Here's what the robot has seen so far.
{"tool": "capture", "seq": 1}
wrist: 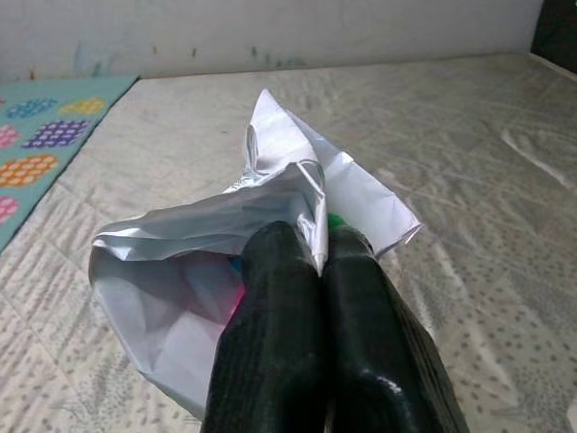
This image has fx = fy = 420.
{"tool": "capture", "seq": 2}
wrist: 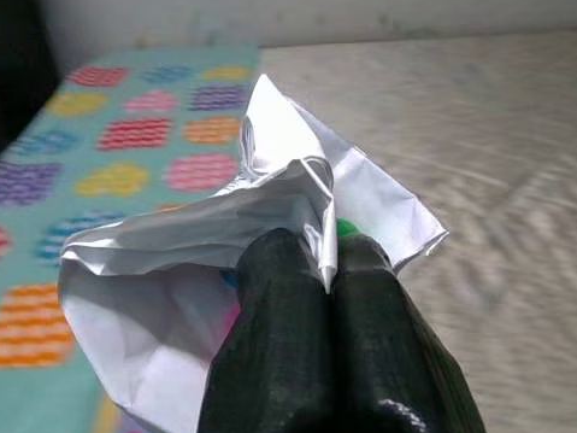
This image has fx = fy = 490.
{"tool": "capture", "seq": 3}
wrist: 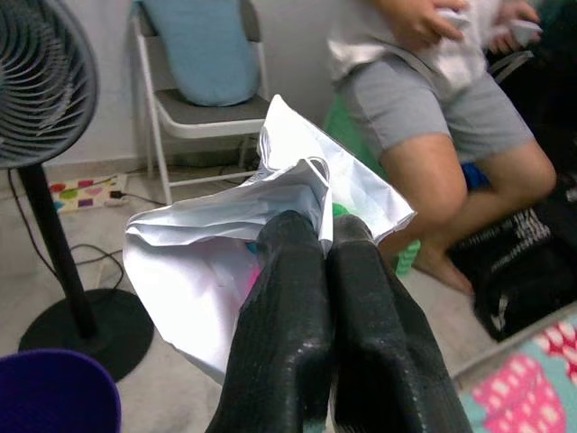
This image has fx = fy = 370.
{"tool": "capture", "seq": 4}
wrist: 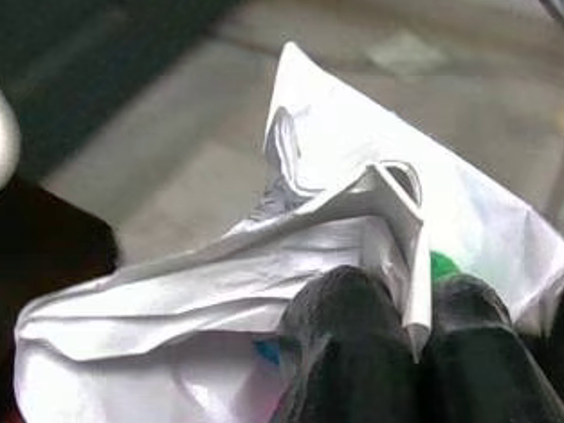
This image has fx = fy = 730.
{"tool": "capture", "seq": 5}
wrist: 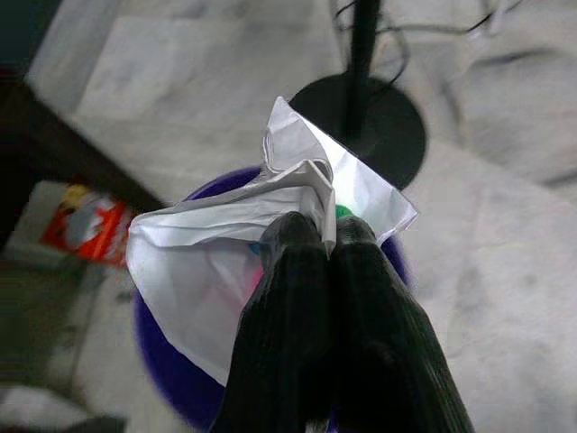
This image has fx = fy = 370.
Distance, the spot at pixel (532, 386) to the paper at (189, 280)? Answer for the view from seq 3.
0.46 m
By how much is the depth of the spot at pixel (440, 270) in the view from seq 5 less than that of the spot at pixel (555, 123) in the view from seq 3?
0.31 m
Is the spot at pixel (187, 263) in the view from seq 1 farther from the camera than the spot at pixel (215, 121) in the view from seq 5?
No
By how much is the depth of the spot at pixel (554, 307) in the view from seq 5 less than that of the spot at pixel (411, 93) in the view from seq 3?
0.14 m
